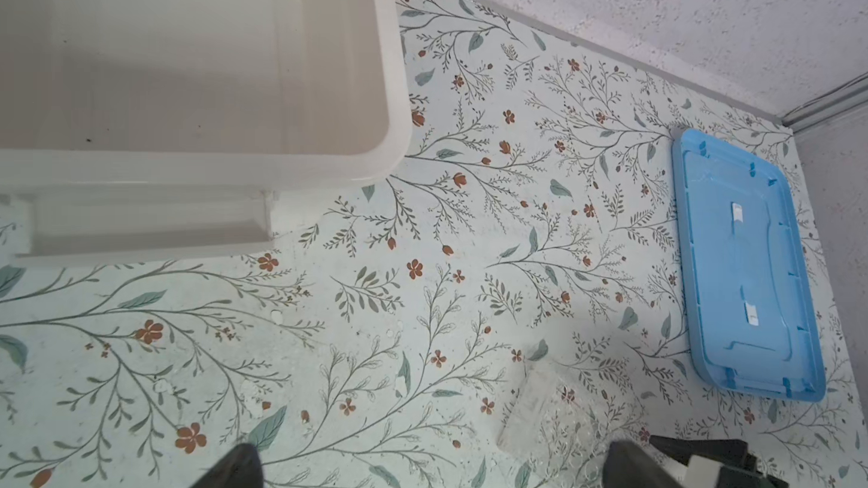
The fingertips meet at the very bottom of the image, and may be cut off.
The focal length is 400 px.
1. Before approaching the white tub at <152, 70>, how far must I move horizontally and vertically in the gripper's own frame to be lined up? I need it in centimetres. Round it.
Left 23 centimetres, then up 5 centimetres.
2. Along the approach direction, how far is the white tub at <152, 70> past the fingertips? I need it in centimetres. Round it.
Around 30 centimetres.
